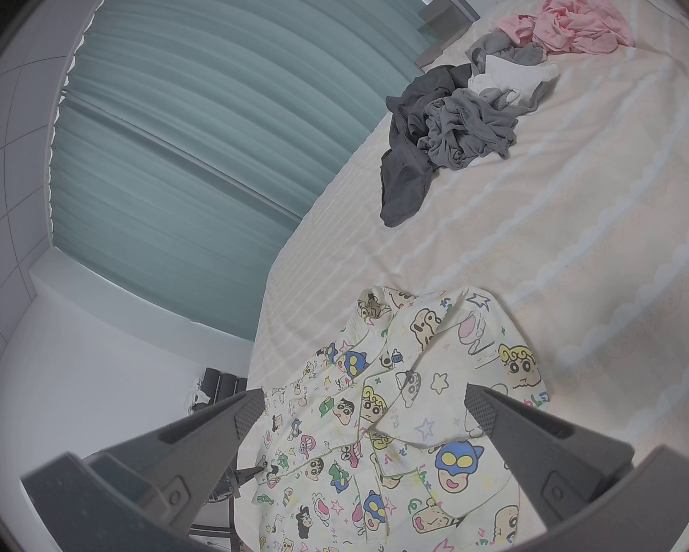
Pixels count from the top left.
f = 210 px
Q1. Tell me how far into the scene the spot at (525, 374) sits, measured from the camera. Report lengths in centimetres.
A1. 13.2 centimetres

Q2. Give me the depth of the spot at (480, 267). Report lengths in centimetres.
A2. 22.1 centimetres

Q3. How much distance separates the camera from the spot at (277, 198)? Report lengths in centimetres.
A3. 143.8 centimetres

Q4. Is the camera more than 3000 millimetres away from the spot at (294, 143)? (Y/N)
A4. N

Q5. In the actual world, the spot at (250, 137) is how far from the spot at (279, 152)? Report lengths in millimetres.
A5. 207 millimetres

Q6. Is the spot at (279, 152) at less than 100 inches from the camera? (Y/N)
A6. Y

